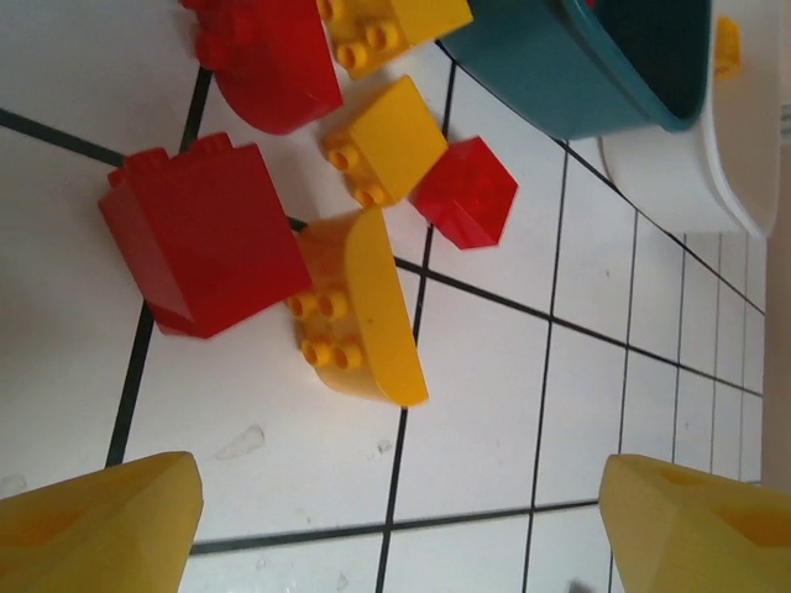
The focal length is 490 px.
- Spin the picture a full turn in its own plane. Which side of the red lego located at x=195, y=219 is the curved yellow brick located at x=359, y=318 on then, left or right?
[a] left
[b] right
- [b] right
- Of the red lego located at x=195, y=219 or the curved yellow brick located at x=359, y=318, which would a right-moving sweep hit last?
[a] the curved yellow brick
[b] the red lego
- [a] the curved yellow brick
